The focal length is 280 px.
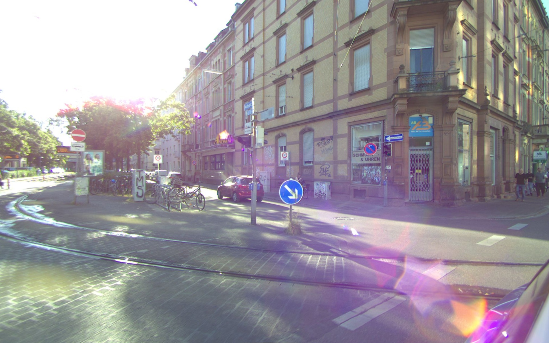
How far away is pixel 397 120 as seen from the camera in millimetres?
13081

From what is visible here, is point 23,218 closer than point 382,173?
Yes

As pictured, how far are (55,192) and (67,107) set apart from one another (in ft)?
59.1

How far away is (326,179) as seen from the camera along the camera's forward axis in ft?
56.0

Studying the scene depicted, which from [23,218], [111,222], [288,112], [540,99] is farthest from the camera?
[540,99]

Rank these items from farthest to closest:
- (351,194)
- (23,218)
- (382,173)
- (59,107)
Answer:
(59,107)
(351,194)
(382,173)
(23,218)

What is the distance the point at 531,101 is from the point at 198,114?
117 feet

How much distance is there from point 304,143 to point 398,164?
24.4 feet

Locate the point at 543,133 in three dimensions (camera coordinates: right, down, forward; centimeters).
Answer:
(2201, -272, 2289)

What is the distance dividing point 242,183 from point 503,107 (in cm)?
1567

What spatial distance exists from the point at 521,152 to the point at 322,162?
15.3m

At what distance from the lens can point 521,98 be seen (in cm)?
2059

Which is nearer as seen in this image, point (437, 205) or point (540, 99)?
point (437, 205)

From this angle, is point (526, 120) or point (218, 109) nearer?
point (526, 120)

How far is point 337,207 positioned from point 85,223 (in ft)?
33.6

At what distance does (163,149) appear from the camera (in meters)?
61.5

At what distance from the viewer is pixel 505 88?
1680cm

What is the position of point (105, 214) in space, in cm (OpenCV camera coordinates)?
(-582, 158, 998)

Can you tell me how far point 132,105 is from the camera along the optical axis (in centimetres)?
2750

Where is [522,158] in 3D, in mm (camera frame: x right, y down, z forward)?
(18405, -691, 20781)

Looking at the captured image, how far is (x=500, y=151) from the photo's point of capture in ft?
53.9

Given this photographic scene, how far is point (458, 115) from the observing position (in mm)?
12811

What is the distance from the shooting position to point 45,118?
3290 cm
